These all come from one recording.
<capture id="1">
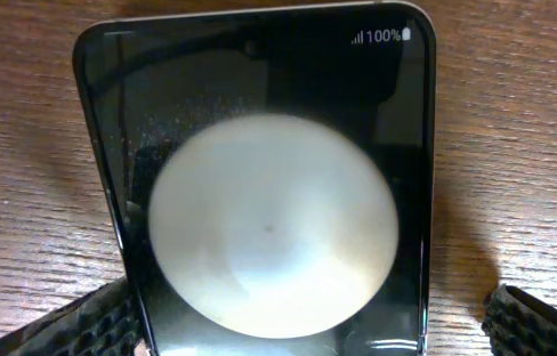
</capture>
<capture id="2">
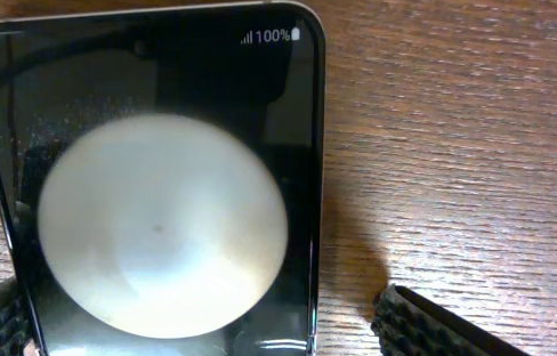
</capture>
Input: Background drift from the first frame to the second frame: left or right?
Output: left
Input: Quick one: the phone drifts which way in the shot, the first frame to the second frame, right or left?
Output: left
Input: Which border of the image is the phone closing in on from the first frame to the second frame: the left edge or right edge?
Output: left edge
